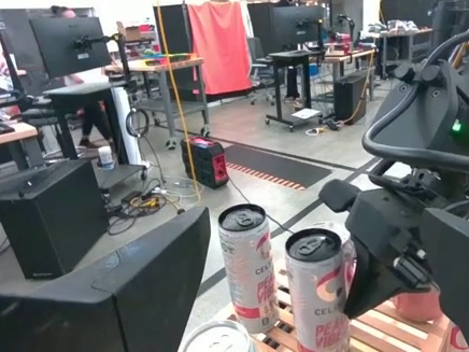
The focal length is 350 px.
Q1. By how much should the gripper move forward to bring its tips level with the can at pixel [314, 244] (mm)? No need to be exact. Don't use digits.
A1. One hundred ninety millimetres.

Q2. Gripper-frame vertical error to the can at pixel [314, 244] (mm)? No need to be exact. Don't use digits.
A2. Down: one hundred thirty-four millimetres.

